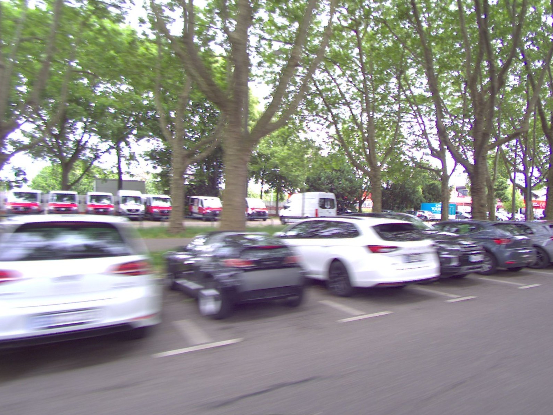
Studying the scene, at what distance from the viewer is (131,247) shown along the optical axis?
367 cm

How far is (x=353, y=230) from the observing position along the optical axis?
619 cm

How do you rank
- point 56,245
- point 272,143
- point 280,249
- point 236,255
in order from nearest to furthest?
point 56,245
point 236,255
point 280,249
point 272,143

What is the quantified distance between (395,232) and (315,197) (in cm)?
1929

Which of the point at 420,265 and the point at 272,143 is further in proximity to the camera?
the point at 272,143

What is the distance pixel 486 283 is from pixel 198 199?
95.6 feet

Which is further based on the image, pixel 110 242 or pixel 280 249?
pixel 280 249

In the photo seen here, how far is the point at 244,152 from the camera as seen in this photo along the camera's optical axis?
10225mm

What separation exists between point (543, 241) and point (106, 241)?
38.4ft

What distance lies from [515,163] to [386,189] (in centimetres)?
1734

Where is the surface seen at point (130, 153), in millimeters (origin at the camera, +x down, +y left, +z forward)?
(-6503, 18054, 42272)

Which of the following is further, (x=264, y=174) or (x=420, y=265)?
(x=264, y=174)

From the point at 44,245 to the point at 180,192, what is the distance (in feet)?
44.9

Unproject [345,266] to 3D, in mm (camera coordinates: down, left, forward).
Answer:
(1035, -1256, 6205)

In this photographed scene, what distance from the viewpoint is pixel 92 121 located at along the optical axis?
27415 millimetres

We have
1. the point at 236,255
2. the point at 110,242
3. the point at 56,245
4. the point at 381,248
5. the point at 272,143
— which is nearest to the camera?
the point at 56,245

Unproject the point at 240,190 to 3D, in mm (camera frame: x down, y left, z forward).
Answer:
(-489, 1096, 10410)

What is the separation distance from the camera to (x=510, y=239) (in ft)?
28.9

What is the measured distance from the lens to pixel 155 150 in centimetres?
3883

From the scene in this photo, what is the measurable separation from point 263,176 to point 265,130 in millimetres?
35005

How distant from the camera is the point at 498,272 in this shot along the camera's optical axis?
8.78 metres

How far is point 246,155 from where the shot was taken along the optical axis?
33.7ft

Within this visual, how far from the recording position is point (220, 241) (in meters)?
5.33
